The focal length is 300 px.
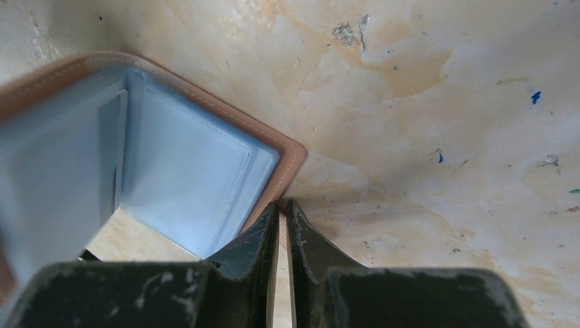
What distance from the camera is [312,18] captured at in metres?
0.10

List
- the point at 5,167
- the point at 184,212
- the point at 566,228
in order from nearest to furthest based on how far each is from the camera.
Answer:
1. the point at 5,167
2. the point at 566,228
3. the point at 184,212

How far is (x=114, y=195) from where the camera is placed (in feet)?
0.54

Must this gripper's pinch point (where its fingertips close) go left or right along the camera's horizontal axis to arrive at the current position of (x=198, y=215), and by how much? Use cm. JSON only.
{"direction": "left", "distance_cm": 4.6}

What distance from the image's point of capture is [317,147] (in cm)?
12.6

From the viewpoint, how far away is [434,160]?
11.5 cm

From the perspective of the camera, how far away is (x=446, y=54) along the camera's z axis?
9.3 cm

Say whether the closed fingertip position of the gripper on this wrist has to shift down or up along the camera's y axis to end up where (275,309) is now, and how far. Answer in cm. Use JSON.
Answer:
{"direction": "down", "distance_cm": 8.5}

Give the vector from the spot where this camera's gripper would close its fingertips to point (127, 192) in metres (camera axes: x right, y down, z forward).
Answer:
(-0.090, -0.005, 0.020)

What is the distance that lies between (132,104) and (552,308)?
222mm

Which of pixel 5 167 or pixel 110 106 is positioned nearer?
pixel 5 167

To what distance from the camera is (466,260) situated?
13.9cm

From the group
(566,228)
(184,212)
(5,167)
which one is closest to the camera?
(5,167)

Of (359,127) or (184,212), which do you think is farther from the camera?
(184,212)

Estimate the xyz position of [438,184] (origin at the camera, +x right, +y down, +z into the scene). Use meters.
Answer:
(0.061, 0.007, 0.120)

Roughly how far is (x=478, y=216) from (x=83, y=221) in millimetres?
182

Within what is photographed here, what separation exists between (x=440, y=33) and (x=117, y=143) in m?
0.14

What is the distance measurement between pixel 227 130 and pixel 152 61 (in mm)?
42

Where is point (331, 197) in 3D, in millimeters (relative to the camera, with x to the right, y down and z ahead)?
(19, 15, 140)

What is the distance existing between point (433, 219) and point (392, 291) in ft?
0.37

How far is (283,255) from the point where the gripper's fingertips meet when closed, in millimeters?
43

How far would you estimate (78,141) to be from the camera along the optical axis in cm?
11.5

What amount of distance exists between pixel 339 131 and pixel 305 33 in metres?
0.04

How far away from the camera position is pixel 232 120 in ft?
0.42

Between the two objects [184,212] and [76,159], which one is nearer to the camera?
[76,159]

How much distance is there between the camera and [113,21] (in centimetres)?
11.7

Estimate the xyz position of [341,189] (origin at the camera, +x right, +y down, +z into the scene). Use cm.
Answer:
(2.3, 1.1, 13.5)
